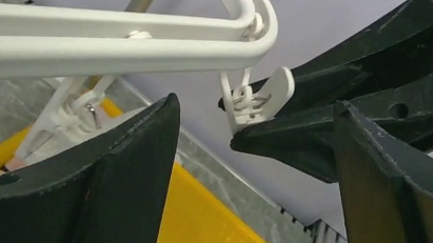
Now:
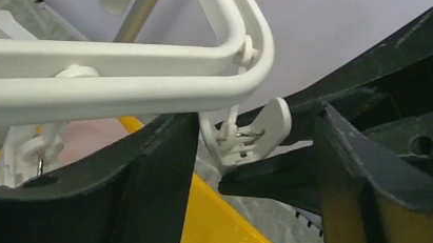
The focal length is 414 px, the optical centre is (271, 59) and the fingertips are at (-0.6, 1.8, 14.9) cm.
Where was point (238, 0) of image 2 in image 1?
out of view
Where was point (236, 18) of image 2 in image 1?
out of view
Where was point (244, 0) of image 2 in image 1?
out of view
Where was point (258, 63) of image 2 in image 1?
[266, 35]
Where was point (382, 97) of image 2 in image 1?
[367, 76]
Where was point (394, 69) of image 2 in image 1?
[377, 50]
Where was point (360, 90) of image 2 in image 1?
[349, 67]
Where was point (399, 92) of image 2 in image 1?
[381, 71]
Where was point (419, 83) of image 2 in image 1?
[396, 67]
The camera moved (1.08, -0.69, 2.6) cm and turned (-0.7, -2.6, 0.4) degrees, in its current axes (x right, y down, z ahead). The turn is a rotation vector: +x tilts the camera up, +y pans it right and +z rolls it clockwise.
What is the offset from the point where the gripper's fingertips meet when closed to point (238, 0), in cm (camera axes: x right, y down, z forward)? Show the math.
Same point in image 1: out of view, so can't triangulate
Depth ≈ 15.1 cm
Right of the camera = (x − centre x) × depth ÷ focal length = (238 − 271) × 15.1 ÷ 414 = -1.2 cm
Down from the camera = (y − centre y) × depth ÷ focal length = (0 − 59) × 15.1 ÷ 414 = -2.2 cm
From the fingertips = (right, down, depth) − fingertips = (-1.2, -2.2, 15.1) − (-0.6, 1.8, 14.9) = (-0.6, -4.0, 0.2) cm
If I closed now, would that point be between the fingertips? no
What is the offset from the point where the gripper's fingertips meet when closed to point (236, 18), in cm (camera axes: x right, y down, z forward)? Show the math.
Same point in image 1: out of view, so can't triangulate
Depth ≈ 14.3 cm
Right of the camera = (x − centre x) × depth ÷ focal length = (236 − 271) × 14.3 ÷ 414 = -1.2 cm
Down from the camera = (y − centre y) × depth ÷ focal length = (18 − 59) × 14.3 ÷ 414 = -1.4 cm
From the fingertips = (right, down, depth) − fingertips = (-1.2, -1.4, 14.3) − (-0.6, 1.8, 14.9) = (-0.6, -3.2, -0.6) cm
If I closed now, would that point be between the fingertips? no
